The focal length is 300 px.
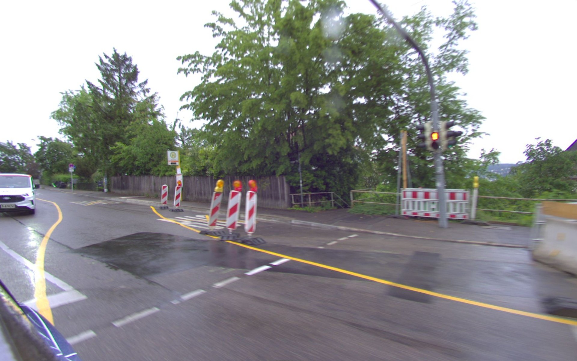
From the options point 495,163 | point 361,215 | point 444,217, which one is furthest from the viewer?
point 495,163

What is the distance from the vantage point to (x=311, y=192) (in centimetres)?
1580

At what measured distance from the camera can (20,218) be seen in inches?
523

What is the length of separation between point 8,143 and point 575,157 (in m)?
104

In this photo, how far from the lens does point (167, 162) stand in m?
22.3

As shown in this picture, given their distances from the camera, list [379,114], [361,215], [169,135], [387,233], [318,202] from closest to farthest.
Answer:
[387,233], [361,215], [379,114], [318,202], [169,135]

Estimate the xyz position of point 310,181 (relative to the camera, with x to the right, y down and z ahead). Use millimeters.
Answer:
(1291, 111, 14433)

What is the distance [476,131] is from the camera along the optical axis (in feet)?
36.4

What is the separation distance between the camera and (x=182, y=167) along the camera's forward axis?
71.3 feet

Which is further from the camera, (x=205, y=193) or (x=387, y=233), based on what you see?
(x=205, y=193)

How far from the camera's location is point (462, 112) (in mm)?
11659

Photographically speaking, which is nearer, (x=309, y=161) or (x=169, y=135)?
(x=309, y=161)

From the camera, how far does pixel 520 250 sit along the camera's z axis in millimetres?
6996

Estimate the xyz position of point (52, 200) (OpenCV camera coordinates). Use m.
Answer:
(-17.86, 1.57, 23.10)

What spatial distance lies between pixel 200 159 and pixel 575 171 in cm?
3320

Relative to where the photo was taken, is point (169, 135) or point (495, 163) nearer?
point (495, 163)

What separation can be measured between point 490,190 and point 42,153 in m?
61.9

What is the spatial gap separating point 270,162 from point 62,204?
48.6 ft

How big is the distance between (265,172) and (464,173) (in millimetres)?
8906

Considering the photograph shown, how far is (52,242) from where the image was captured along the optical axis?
8259 millimetres

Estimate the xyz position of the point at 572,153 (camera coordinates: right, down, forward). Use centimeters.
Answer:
(2674, -230, 2782)

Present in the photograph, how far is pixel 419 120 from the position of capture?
44.5 feet

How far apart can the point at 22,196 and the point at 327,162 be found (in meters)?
15.3
